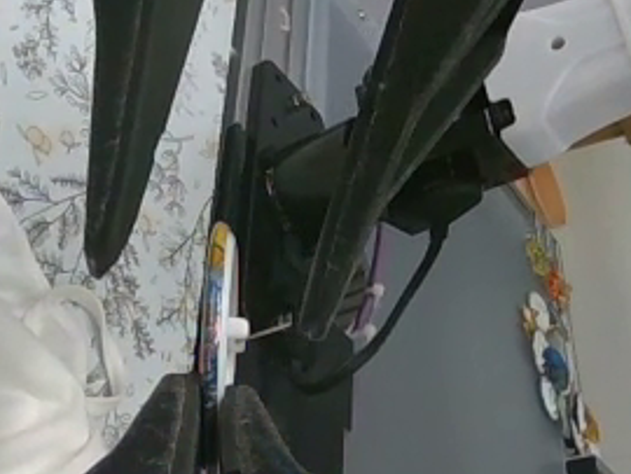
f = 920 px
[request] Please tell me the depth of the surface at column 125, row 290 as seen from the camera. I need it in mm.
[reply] 403 millimetres or so.
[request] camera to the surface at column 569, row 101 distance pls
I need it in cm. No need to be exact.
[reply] Close to 45 centimetres.
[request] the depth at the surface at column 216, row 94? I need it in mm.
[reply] Its depth is about 534 millimetres.
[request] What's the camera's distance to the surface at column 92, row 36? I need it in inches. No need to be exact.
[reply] Maybe 18 inches.
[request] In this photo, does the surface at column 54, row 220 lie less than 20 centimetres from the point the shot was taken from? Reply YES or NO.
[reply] NO
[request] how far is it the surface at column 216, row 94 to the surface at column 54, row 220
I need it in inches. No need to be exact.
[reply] Best guess: 7 inches.
